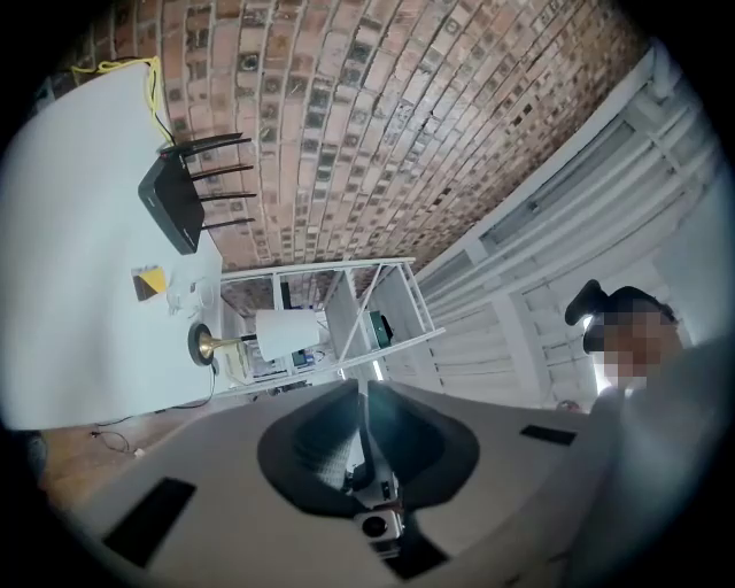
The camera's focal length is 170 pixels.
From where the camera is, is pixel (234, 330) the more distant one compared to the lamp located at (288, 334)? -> yes
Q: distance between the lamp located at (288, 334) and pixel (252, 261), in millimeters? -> 708
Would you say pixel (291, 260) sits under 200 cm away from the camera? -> yes
